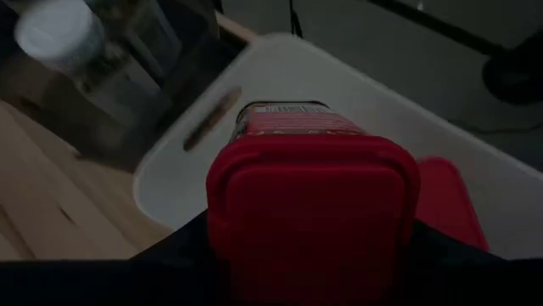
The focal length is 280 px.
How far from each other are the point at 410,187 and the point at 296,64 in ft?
0.454

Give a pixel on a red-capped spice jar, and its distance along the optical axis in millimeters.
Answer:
(313, 213), 61 millimeters

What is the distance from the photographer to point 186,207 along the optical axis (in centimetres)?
17.4

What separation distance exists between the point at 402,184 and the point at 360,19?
55.84 inches

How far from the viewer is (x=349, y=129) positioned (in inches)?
2.83

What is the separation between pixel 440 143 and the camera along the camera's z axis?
0.499 ft

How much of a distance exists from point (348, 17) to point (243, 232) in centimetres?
143.6

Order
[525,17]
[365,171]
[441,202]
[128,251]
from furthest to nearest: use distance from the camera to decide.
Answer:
1. [525,17]
2. [128,251]
3. [441,202]
4. [365,171]

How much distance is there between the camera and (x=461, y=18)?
1215mm

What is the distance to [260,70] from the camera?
0.188 m

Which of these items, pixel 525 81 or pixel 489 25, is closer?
pixel 525 81

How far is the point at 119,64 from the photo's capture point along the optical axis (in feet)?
0.605

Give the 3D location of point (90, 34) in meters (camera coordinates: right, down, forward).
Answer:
(-0.107, -0.070, 0.159)

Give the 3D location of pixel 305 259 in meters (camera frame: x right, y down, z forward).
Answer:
(0.008, 0.025, 0.065)

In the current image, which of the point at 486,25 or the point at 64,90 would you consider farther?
the point at 486,25

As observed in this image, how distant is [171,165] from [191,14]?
0.392 feet

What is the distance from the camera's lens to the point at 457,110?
3.532ft

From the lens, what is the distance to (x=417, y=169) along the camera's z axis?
0.063 m
